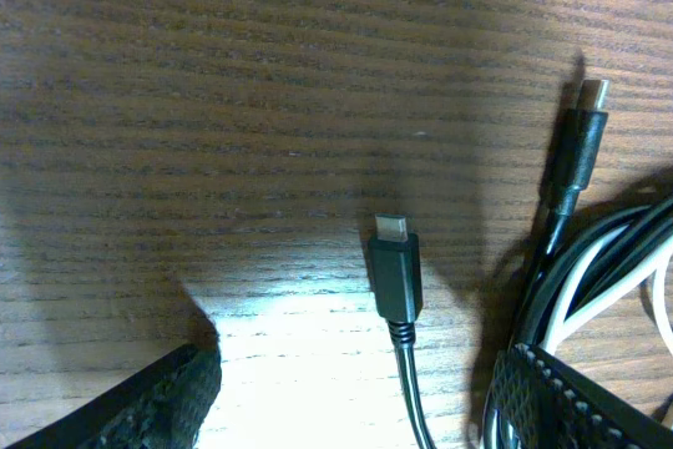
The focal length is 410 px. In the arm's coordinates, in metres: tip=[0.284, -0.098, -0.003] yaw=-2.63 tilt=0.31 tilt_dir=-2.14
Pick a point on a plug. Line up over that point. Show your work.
Plug: pixel (395, 270)
Going straight down, the gripper lands at: (344, 344)
Error right in the picture: about 0.009 m
Error up in the picture: about 0.025 m
Picture right, in the arm's axes = (cos(yaw), sin(yaw)) = (cos(-2.63), sin(-2.63)) = (-0.872, -0.490)
Picture up, in the arm's axes = (-sin(yaw), cos(yaw)) = (0.490, -0.872)
Move = error right * picture right + error up * picture up = 0.009 * (-0.872, -0.490) + 0.025 * (0.490, -0.872) = (0.004, -0.026) m
New position = tip + move = (0.284, -0.098) + (0.004, -0.026) = (0.288, -0.124) m
Length of the move = sqrt(0.004^2 + (-0.026)^2) = 0.026 m
Lined up before moving (within 0.02 m)? 0.026 >= 0.02, so no
